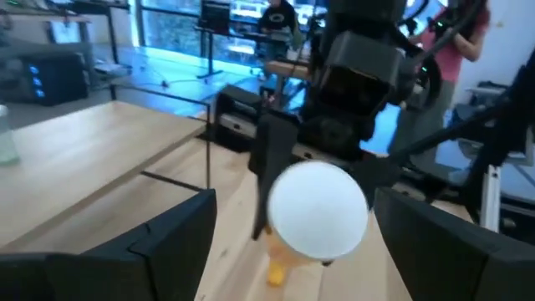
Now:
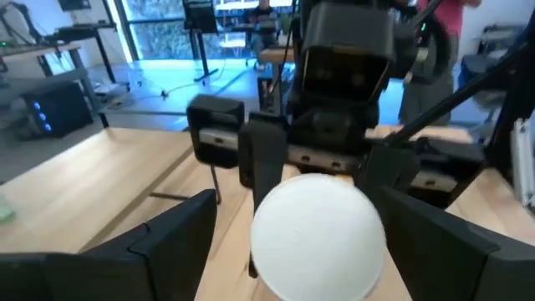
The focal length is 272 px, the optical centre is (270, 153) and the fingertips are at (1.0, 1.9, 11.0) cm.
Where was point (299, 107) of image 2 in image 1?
[310, 112]
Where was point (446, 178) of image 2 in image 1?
[418, 192]
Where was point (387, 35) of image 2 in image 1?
[393, 67]
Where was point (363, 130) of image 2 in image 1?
[357, 142]
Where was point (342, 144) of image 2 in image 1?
[340, 149]
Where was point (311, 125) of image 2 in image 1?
[319, 128]
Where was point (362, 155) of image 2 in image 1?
[354, 161]
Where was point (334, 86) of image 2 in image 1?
[343, 100]
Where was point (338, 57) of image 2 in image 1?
[352, 76]
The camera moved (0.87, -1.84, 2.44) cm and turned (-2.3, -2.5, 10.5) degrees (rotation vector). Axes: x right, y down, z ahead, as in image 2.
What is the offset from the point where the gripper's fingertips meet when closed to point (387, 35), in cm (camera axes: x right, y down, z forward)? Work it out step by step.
In image 1: (393, 67)
Lens distortion: small, but the parallax is too slight for a reliable depth
Estimated depth ≈ 13.8 cm
Right of the camera = (x - centre x) · depth / focal length = (387 - 270) · 13.8 / 272 = 5.9 cm
Down from the camera = (y - centre y) · depth / focal length = (35 - 153) · 13.8 / 272 = -6.0 cm
Offset = (right, down, depth) - fingertips = (5.9, -6.0, 13.8) - (1.0, 1.9, 11.0) = (4.9, -7.9, 2.8) cm
Between the fingers? no
